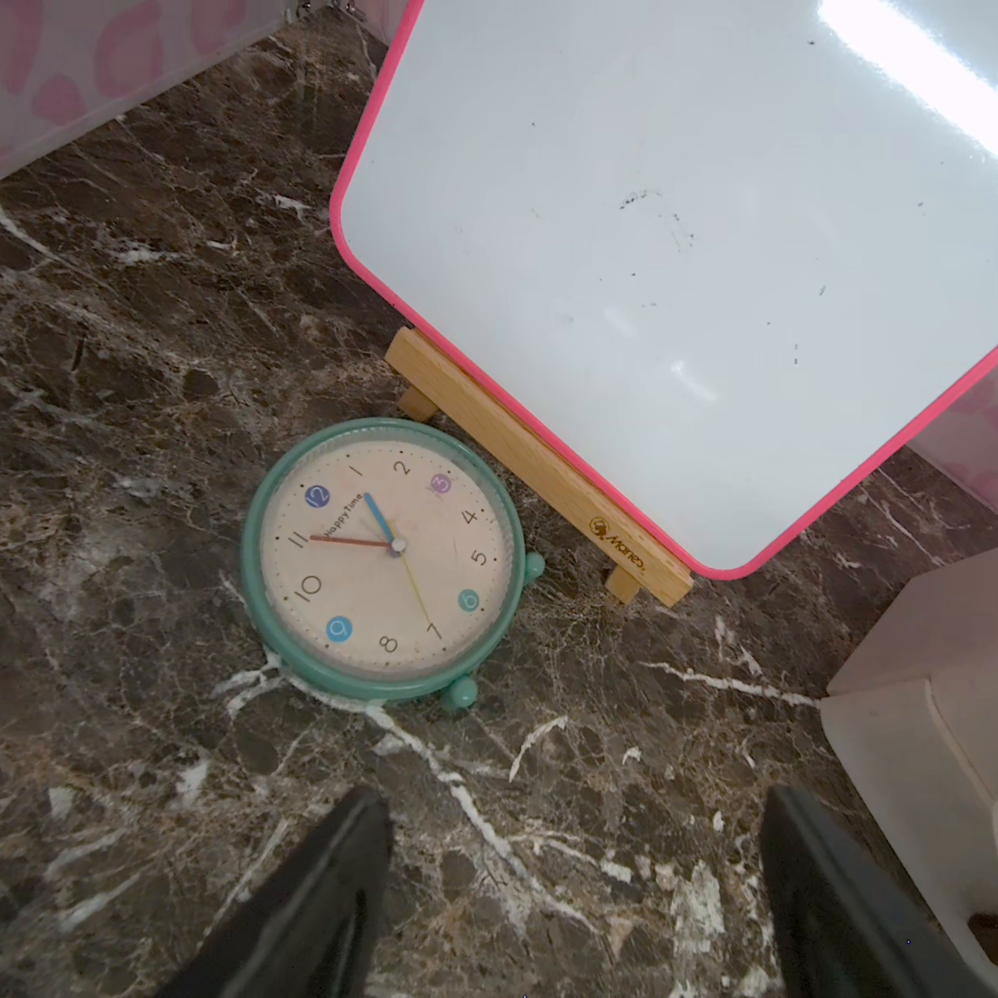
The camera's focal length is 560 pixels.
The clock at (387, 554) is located 0.183 meters from the end effector's fingertips.
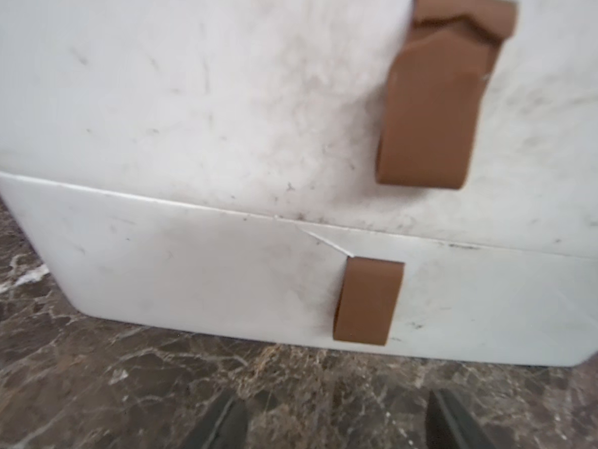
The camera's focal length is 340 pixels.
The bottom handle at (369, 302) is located 0.035 meters from the end effector's fingertips.
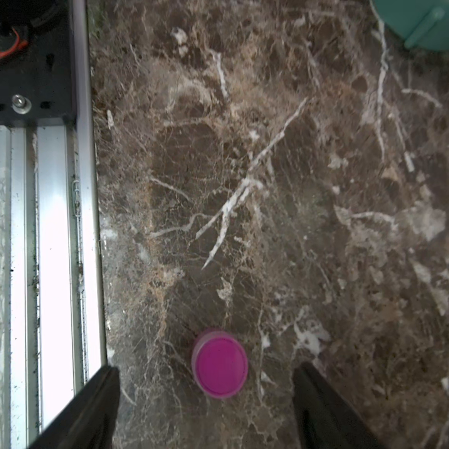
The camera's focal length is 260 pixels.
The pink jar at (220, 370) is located 0.064 meters from the end effector's fingertips.
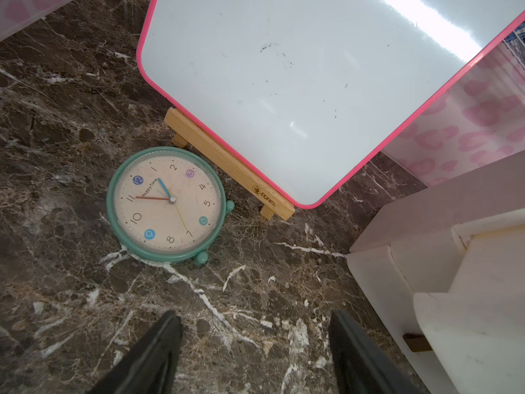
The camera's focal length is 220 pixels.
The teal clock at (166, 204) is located 0.183 meters from the end effector's fingertips.
